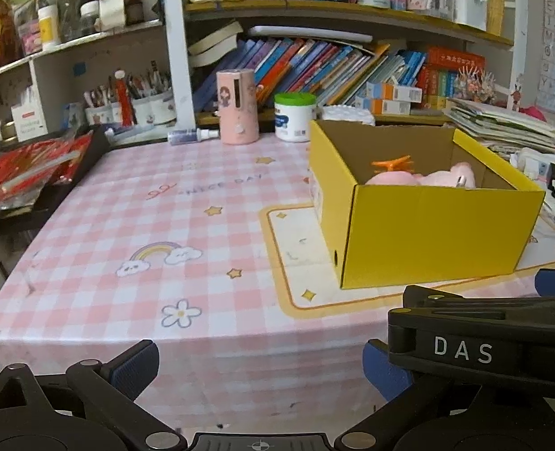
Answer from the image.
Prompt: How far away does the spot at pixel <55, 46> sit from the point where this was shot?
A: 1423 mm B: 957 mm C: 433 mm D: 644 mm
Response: D: 644 mm

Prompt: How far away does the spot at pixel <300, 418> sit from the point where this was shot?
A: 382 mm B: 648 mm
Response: A: 382 mm

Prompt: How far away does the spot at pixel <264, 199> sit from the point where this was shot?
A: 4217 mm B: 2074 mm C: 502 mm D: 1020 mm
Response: C: 502 mm

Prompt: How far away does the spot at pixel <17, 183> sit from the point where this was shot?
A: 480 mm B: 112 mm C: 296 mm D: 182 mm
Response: A: 480 mm

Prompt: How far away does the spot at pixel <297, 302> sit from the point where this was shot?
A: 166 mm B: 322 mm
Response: B: 322 mm

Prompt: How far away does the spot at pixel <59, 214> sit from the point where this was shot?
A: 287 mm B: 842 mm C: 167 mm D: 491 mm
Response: D: 491 mm

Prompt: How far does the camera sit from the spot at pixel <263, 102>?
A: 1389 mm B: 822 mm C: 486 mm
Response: B: 822 mm

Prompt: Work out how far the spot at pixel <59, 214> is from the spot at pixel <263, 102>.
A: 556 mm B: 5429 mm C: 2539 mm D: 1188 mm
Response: A: 556 mm

